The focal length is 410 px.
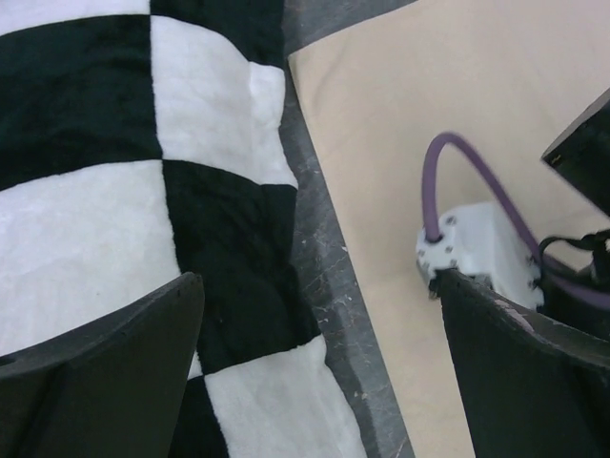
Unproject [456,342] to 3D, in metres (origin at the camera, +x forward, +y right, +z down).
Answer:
(0.128, 0.048, 0.036)

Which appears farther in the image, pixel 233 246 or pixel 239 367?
pixel 233 246

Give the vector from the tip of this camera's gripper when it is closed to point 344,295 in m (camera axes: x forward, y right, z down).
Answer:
(0.260, 0.034, 0.047)

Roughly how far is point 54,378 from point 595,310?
238 mm

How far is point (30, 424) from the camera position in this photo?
6.4 cm

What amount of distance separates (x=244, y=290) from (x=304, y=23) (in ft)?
1.204

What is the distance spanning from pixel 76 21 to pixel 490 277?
0.368m

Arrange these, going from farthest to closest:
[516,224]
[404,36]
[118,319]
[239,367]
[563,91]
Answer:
[404,36], [563,91], [239,367], [516,224], [118,319]

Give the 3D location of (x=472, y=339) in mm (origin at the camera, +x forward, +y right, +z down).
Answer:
(114, 47, 31)

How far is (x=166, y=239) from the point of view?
277 mm

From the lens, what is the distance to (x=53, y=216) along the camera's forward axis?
270 millimetres

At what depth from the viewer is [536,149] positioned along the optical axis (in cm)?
39.3

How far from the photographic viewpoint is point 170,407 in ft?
0.384

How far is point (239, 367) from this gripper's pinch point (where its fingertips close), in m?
0.151

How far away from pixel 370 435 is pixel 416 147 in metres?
0.284

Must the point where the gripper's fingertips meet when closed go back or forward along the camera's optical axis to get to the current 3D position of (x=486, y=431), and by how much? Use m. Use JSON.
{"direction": "back", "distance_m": 0.044}

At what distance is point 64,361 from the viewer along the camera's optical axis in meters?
0.075

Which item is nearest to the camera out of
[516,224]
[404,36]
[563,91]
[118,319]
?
[118,319]

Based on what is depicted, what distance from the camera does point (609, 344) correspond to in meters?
0.080

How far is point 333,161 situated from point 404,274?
0.471 feet

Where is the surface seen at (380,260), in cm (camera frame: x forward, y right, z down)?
(40.6, 7.5, 3.2)

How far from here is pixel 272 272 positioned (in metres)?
0.345

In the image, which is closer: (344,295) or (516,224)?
(516,224)

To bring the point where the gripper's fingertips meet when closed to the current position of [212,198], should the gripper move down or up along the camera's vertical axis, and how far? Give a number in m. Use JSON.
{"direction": "up", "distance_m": 0.041}

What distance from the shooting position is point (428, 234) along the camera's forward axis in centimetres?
23.2

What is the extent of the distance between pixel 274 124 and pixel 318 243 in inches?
5.12
